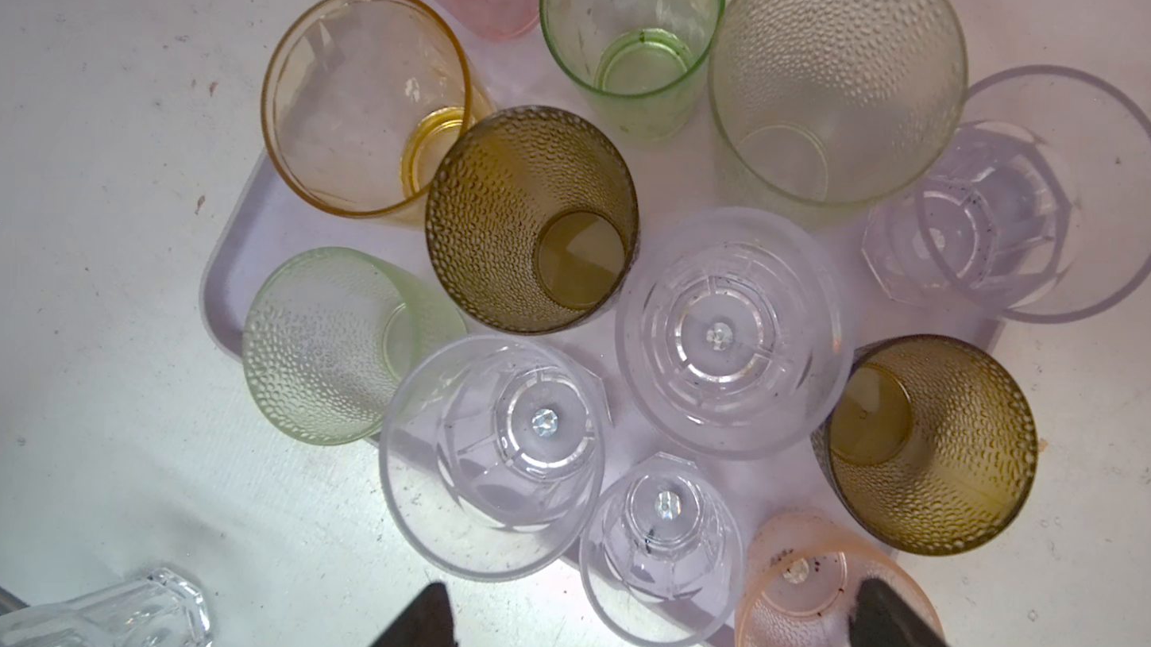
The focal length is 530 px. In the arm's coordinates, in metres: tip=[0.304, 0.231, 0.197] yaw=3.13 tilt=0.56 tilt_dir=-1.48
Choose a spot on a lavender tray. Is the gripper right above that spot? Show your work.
Lavender tray: at (231, 277)
Spot straight below the gripper: (674, 448)
Gap right in the image ≈ -0.253 m
Gap up in the image ≈ 0.084 m
Image right, in the arm's axes = (cos(yaw), sin(yaw)) = (cos(3.13), sin(3.13)) = (-1.000, 0.012)
Image up, in the arm's axes = (-sin(yaw), cos(yaw)) = (-0.012, -1.000)
Move = gap right × image right + gap up × image up = -0.253 × (-1.000, 0.012) + 0.084 × (-0.012, -1.000) = (0.252, -0.087) m
Goal = tip + move = (0.304, 0.231) + (0.252, -0.087) = (0.556, 0.144) m
Length of the move = √(0.252² + (-0.087)²) = 0.267 m
Lined up (within 0.02 m)? 0.267 ≥ 0.02, so no
